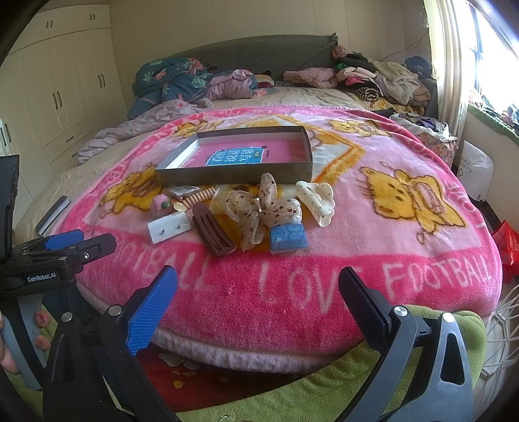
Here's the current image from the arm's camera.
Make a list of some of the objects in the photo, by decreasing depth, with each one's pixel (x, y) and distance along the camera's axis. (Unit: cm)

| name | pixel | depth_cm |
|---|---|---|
| teal floral blanket | [157, 82] | 113.8 |
| open gray box | [169, 172] | 34.9 |
| white hair claw clip | [318, 197] | 27.0 |
| brown hair clip | [215, 239] | 25.7 |
| translucent bow scrunchie | [253, 215] | 24.9 |

